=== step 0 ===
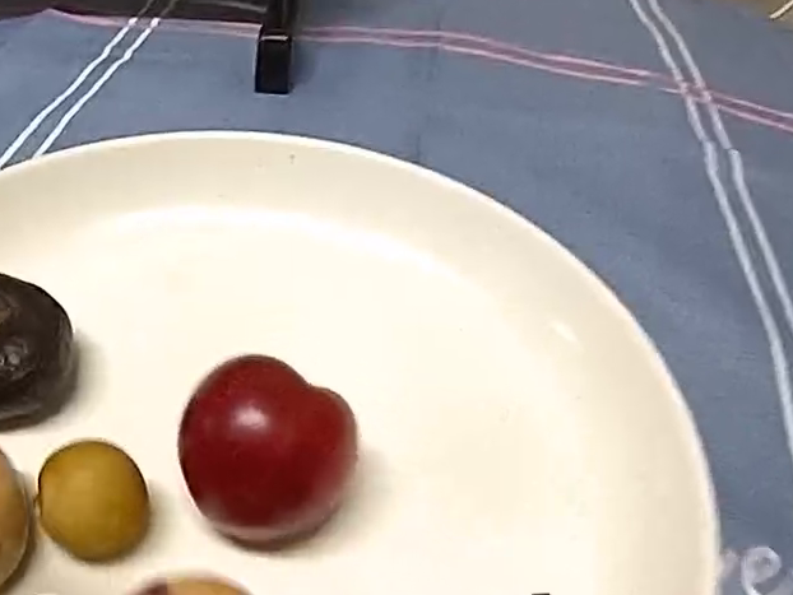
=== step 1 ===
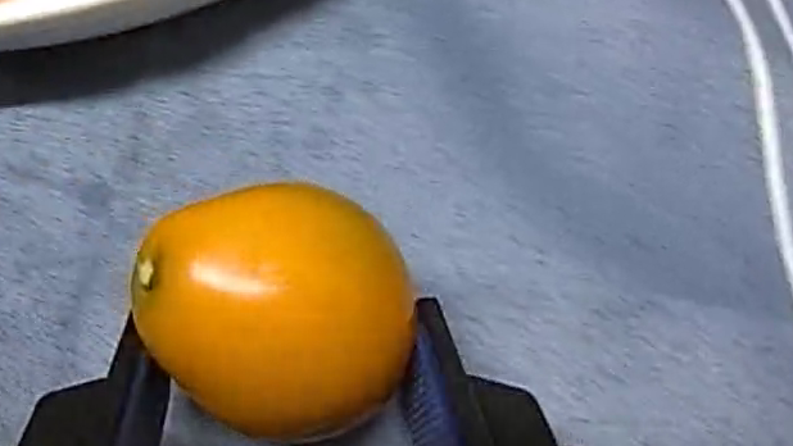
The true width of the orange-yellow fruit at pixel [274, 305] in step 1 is four centimetres.
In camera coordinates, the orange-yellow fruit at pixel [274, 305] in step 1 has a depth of ten centimetres.
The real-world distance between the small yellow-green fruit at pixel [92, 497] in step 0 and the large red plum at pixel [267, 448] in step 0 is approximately four centimetres.
